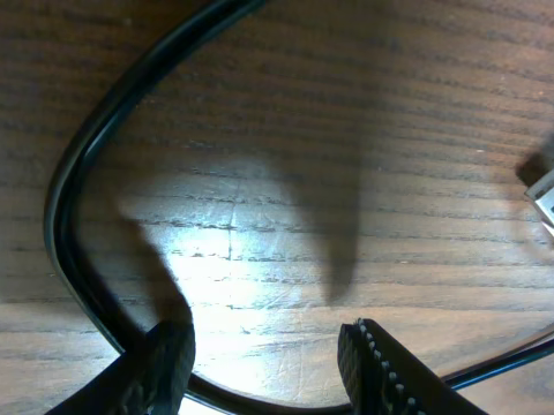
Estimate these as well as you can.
What is the distance that the fingertips are from the heavier-looking black curve at (217, 16), in inches? Round it.
3

